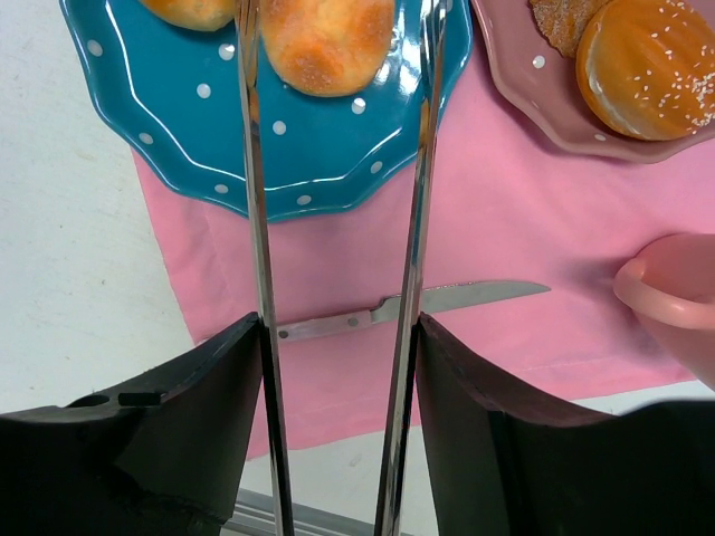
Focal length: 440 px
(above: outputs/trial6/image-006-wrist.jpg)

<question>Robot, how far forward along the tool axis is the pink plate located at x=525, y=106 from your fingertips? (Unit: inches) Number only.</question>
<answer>5.3</answer>
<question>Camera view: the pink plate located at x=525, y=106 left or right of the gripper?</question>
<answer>right</answer>
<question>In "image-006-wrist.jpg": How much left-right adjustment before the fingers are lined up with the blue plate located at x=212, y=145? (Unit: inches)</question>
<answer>3.0 left</answer>
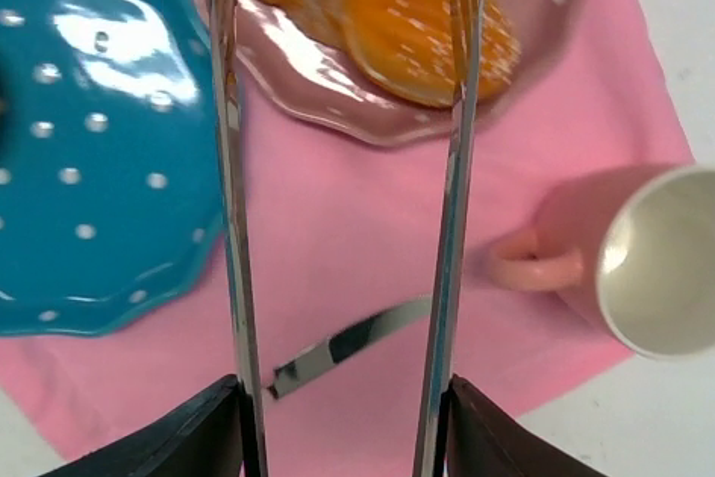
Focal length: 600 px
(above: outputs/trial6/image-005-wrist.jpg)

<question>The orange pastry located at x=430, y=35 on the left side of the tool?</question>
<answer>nope</answer>
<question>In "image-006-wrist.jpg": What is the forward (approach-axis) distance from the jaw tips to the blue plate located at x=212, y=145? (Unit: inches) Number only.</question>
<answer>5.0</answer>
